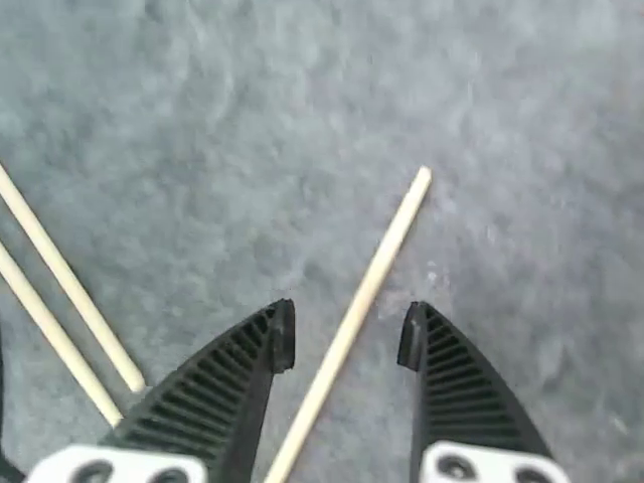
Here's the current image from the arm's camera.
* **depth at the surface at (76, 252) (inches):** 6.7
* **far object the loose chopstick seen at (392, 236) vs the surface at (201, 389):** loose chopstick seen at (392, 236)
* **the surface at (164, 37) depth (from camera) (inches):** 6.4
* **estimated depth of the surface at (369, 433) (inches):** 6.6
* **real distance the loose chopstick seen at (392, 236) to the surface at (369, 433) (inches):** 2.9
* **sensor-to-surface at (118, 161) distance (inches):** 6.5
